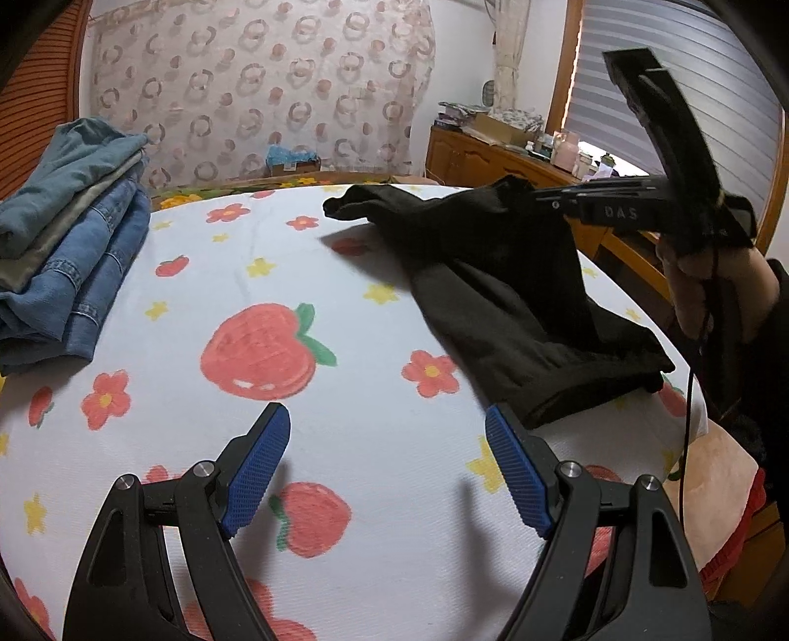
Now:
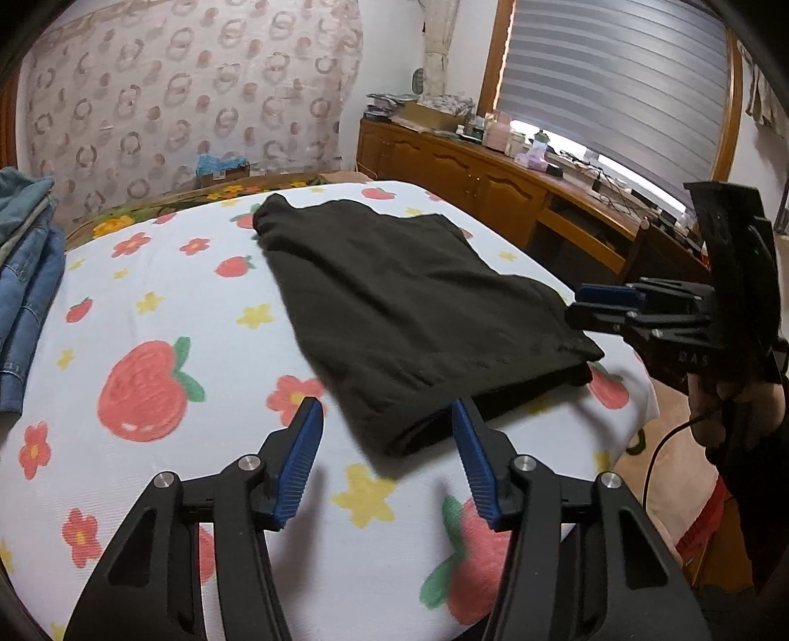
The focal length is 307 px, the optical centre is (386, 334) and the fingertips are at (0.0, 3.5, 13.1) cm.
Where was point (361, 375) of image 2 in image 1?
[503, 353]
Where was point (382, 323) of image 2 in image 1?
[502, 313]
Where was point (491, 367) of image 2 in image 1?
[598, 360]
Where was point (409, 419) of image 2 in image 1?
[541, 396]
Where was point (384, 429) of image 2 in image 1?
[522, 402]
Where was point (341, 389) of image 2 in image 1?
[480, 365]
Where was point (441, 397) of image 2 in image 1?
[565, 380]
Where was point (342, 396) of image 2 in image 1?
[478, 372]
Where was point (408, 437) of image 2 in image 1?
[541, 410]
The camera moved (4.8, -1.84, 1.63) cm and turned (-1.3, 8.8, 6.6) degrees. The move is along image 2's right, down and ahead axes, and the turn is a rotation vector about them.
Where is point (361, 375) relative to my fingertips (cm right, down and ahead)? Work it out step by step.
Same point in image 1: (503, 353)
Lens distortion: small
Corrected for the turn = (503, 353) rotated by (1.3, -8.8, -6.6) degrees = (453, 335)
Disparity in x = 453 - 361 = 92 px
Pixels from centre = 453 - 386 = 67 px
Depth = (focal length * move right - pixels from centre * move ahead) / disparity = (307 * 4.8 - 67 * 1.63) / 92 = (1473.6 - 109.21) / 92 = 1364.39 / 92 = 14.8 cm
Right of the camera = (x - centre x) * depth / focal length = (361 - 386) * 14.8 / 307 = -1.2 cm
Down from the camera = (y - centre y) * depth / focal length = (375 - 334) * 14.8 / 307 = 2.0 cm
Offset = (right, down, depth) - fingertips = (-1.2, 2.0, 14.8) - (0.0, 3.5, 13.1) = (-1.2, -1.5, 1.7) cm
Between the fingers? no
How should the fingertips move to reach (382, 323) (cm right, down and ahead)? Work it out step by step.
Same point in image 1: (502, 313)
Lens distortion: too large to triangulate
Estimated depth ≈ 19.3 cm
Right of the camera = (x - centre x) * depth / focal length = (382 - 386) * 19.3 / 307 = -0.3 cm
Down from the camera = (y - centre y) * depth / focal length = (323 - 334) * 19.3 / 307 = -0.7 cm
Offset = (right, down, depth) - fingertips = (-0.3, -0.7, 19.3) - (0.0, 3.5, 13.1) = (-0.3, -4.2, 6.2) cm
Between the fingers? no
